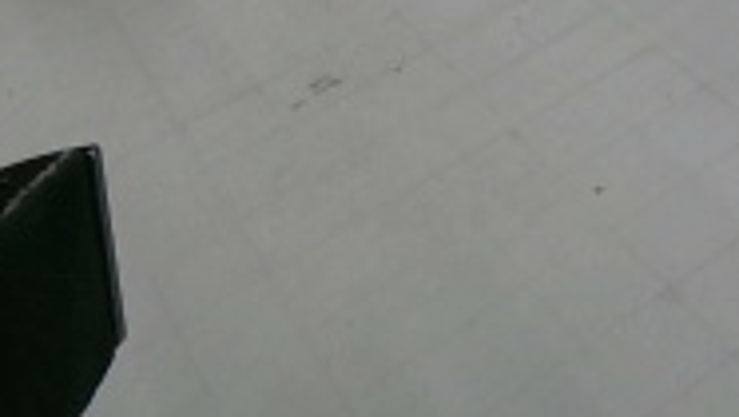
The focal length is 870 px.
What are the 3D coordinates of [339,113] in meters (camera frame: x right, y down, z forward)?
(-0.008, -0.026, 0.233)

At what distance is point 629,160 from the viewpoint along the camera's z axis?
20.4cm

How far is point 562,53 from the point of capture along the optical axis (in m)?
0.23

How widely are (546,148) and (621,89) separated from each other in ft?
0.09

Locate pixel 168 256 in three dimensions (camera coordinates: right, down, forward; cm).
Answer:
(-4.8, 1.1, 21.5)

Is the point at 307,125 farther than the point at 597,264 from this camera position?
Yes

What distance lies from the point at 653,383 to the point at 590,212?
0.04 metres

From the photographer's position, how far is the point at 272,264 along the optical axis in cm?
20.7

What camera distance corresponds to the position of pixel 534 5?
24.3cm

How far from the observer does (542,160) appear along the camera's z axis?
0.688ft

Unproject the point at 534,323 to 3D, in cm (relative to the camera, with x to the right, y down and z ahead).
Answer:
(3.5, 2.4, 18.4)

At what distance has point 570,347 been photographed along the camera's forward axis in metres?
0.18

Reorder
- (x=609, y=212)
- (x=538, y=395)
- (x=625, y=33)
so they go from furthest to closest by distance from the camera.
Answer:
(x=625, y=33), (x=609, y=212), (x=538, y=395)

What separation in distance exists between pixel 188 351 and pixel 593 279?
0.09 m

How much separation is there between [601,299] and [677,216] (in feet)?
0.09

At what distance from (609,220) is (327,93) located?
86mm

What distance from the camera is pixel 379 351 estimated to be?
0.616 feet

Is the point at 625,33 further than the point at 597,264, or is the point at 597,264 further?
the point at 625,33

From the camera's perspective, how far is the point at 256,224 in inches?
8.47

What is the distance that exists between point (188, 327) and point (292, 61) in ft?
0.28

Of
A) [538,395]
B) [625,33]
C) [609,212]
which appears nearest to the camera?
[538,395]

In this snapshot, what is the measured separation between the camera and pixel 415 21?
24.9 cm
